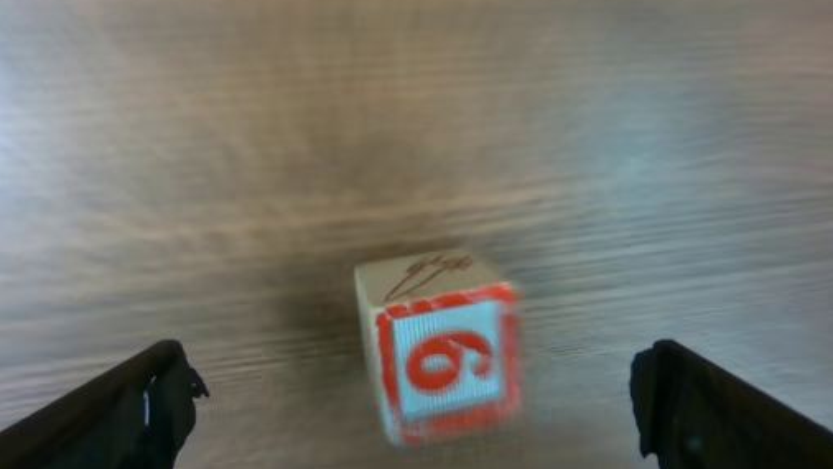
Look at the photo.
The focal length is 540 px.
Distance from the claw tips to the red-marked cube at <437, 300> is estimated at 17 millimetres.
